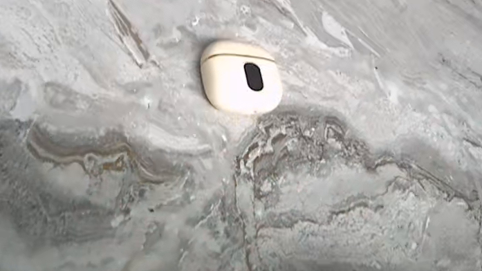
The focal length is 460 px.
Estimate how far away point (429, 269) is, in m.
0.31
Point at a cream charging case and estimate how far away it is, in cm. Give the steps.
Position in the image: (242, 77)
Edges: (202, 77), (279, 77)
Apparent span = 279 − 202 = 77 px
Actual span ≈ 5.0 cm
Distance from the camera = focal length × actual span ÷ apparent span = 460 × 5.0 ÷ 77 = 29.9 cm
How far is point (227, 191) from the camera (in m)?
0.27
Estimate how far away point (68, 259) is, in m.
0.21
